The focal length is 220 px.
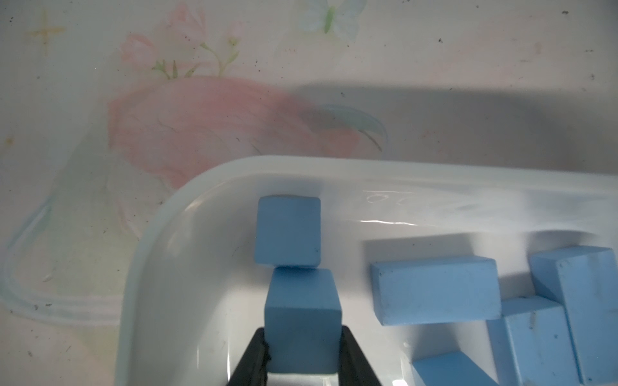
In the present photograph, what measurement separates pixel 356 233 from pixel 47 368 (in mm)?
218

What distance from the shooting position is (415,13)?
0.13 m

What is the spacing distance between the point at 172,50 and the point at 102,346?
0.614ft

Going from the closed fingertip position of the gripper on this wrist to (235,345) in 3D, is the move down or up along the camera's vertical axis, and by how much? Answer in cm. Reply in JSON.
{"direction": "down", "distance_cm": 2.9}

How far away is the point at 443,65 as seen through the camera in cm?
13.1

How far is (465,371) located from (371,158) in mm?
117

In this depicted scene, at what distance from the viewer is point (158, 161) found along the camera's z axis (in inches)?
5.56

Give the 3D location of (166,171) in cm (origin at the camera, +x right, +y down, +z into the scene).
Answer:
(-8.8, -2.1, 14.1)

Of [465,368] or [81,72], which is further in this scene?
[81,72]

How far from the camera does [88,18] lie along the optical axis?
0.15m

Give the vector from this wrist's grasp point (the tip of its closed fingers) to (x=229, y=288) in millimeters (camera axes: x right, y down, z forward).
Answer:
(-45, -3, 39)

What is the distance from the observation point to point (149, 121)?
0.467 ft

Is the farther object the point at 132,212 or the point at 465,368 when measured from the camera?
the point at 132,212

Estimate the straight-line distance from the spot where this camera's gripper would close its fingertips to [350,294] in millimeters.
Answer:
43

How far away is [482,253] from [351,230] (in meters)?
0.07

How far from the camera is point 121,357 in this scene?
0.234 feet

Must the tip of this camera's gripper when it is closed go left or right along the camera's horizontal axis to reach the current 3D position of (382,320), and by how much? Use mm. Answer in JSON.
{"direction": "right", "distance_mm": 42}

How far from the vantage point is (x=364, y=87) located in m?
0.13

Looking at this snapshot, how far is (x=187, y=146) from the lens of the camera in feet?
0.46

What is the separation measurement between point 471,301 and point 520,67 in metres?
0.13

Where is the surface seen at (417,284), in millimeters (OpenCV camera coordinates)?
(60, 38, 112)

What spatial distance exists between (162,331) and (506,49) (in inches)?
8.89

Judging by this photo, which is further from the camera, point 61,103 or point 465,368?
point 61,103

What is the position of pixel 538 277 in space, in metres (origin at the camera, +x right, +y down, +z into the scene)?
(0.129, 0.036, 0.118)

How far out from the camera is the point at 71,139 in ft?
0.48
